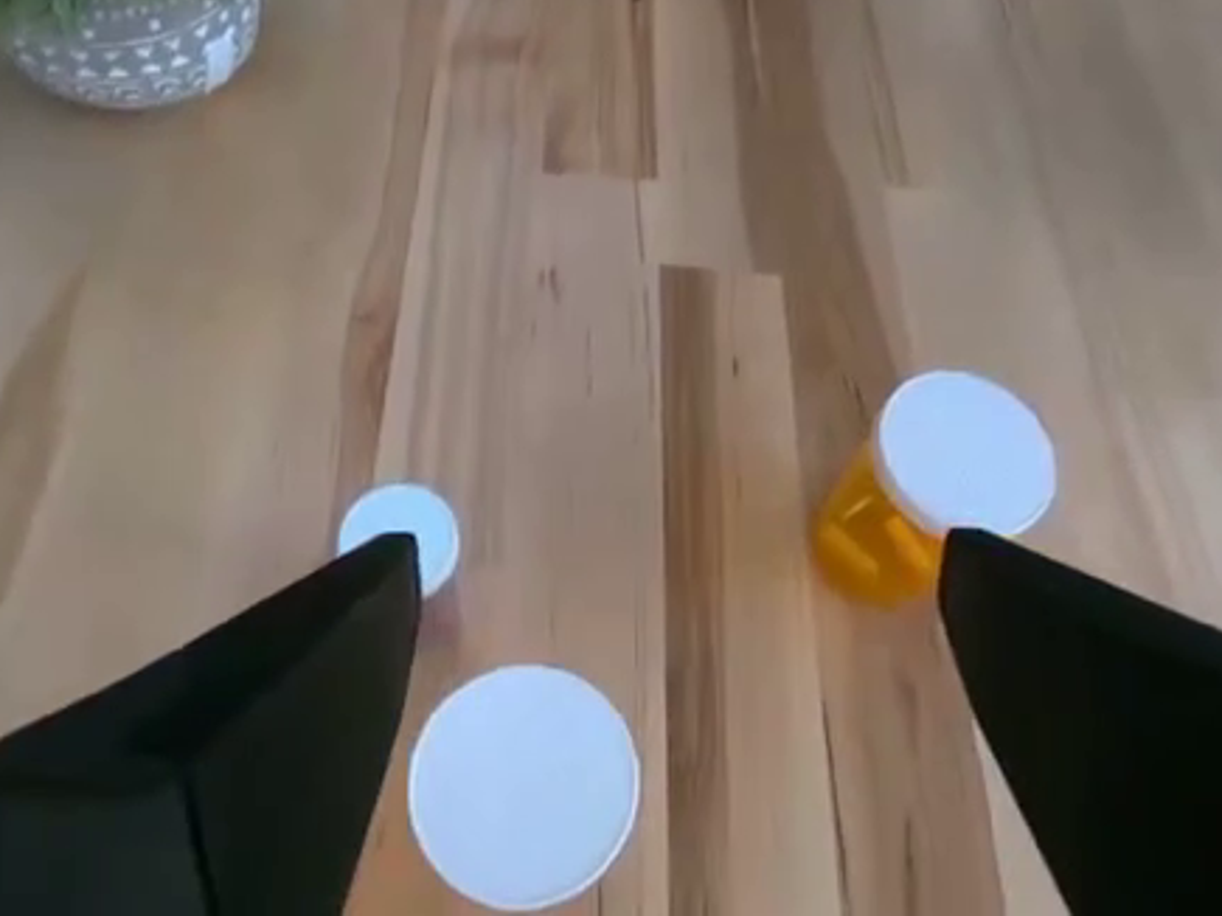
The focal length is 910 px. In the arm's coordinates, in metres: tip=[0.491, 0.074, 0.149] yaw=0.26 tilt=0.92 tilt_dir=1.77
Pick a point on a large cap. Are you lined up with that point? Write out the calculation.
Large cap: pixel (526, 782)
Going straight down, the gripper lands at: (626, 731)
Error right in the image ~ -0.019 m
Error up in the image ~ -0.010 m
Image right, in the arm's axes = (cos(yaw), sin(yaw)) = (cos(0.26), sin(0.26)) = (0.966, 0.257)
Image up, in the arm's axes = (-sin(yaw), cos(yaw)) = (-0.257, 0.966)
Move = error right * image right + error up * image up = -0.019 * (0.966, 0.257) + (-0.010) * (-0.257, 0.966) = (-0.016, -0.015) m
New position = tip + move = (0.491, 0.074) + (-0.016, -0.015) = (0.475, 0.059) m
Length of the move = sqrt((-0.016)**2 + (-0.015)**2) = 0.022 m
Lined up (within 0.02 m)? 0.022 >= 0.02, so no
